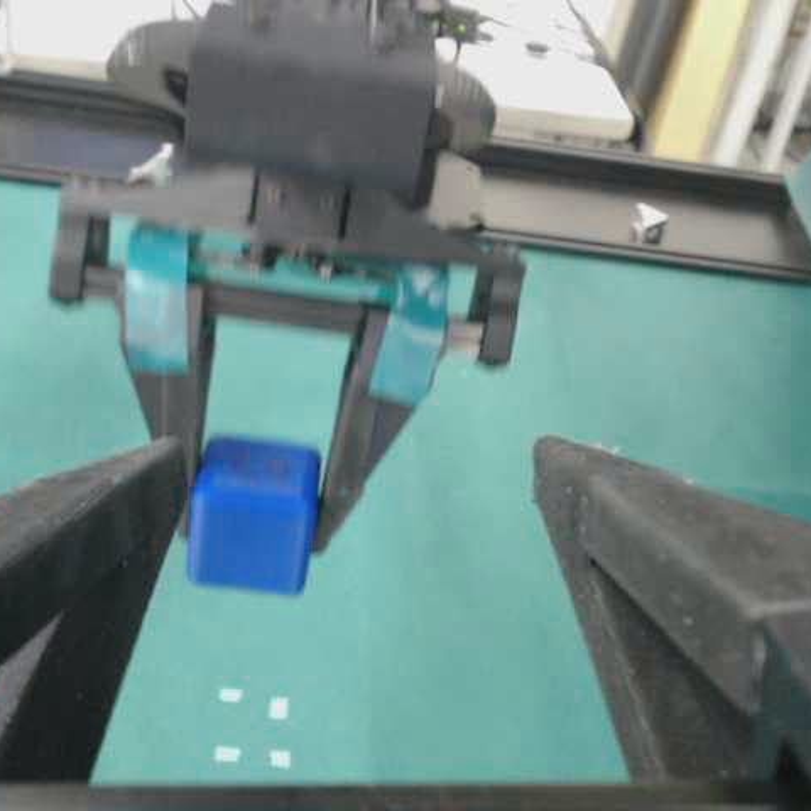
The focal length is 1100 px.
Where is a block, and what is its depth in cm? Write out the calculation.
Pixel: (250, 514)
Opposite edges: (245, 588), (262, 439)
Span in the image = sqrt((262 - 245)**2 + (588 - 439)**2) = 150 px
True span ~ 3.8 cm
Depth = focal length * true span / span in the image = 1100 * 3.8 / 150 = 27.9 cm
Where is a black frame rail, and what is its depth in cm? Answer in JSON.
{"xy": [639, 254], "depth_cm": 75.9}
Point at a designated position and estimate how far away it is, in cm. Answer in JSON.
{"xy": [250, 725], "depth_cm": 43.2}
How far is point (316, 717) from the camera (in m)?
0.442
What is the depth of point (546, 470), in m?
0.152
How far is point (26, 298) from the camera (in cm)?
62.7
